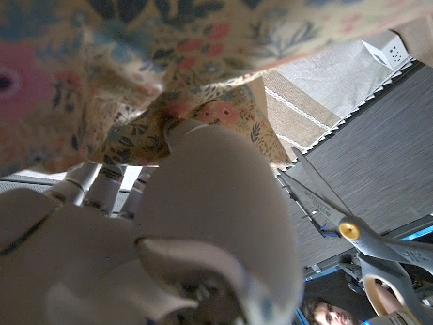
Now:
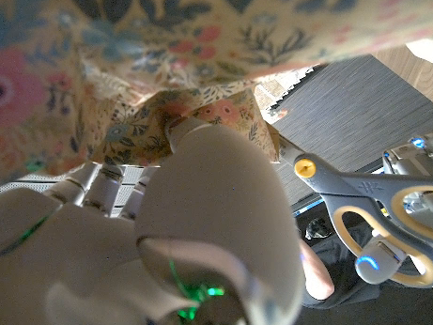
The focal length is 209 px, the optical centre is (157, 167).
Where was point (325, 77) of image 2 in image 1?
[390, 97]
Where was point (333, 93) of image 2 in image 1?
[404, 114]
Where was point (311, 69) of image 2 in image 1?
[371, 96]
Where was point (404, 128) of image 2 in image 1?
out of view
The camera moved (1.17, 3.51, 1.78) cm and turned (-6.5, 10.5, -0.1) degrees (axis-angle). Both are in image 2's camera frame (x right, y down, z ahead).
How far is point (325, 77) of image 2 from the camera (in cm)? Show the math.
In image 1: (390, 97)
Lens distortion: small, but non-square pixels can throw off triangulation
Depth by eye: about 171.6 cm
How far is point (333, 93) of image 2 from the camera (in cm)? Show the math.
In image 1: (404, 114)
Lens distortion: small, but non-square pixels can throw off triangulation
Depth by eye: about 166.2 cm
